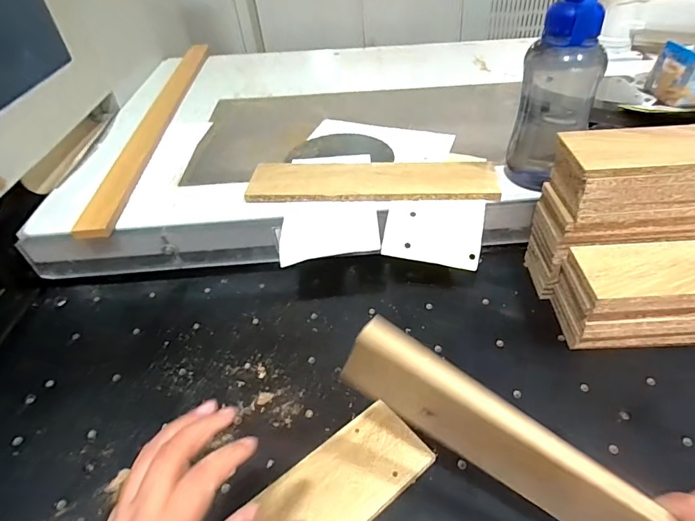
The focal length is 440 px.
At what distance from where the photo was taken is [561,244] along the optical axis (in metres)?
0.539

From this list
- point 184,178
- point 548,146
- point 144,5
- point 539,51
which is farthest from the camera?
point 144,5

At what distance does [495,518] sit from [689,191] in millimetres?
417

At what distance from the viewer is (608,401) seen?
495 mm

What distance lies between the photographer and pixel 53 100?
0.735m

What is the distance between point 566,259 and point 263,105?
2.095 ft

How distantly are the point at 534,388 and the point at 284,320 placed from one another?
13.36 inches

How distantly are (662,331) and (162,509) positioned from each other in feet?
1.811

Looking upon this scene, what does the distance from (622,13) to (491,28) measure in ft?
3.794

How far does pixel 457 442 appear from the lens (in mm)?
359

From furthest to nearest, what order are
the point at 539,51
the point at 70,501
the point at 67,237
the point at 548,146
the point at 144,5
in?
the point at 144,5 > the point at 67,237 > the point at 548,146 > the point at 539,51 > the point at 70,501

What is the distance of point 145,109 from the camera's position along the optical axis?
2.962 feet

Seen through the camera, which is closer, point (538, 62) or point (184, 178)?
point (538, 62)

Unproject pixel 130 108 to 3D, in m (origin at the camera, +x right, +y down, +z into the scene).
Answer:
(-0.415, -0.293, 0.901)

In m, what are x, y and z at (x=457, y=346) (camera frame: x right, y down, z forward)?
(0.145, 0.114, 0.570)

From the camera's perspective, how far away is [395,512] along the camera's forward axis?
43.2 cm

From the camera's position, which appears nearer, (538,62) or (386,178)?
(538,62)

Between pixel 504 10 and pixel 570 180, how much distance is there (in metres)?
1.749

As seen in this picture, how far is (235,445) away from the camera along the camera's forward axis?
0.291 m

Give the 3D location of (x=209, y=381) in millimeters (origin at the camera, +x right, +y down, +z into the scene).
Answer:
(-169, 150, 570)

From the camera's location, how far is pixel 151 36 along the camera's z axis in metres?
1.076

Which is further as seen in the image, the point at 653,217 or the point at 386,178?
the point at 386,178

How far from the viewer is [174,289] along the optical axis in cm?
70.2
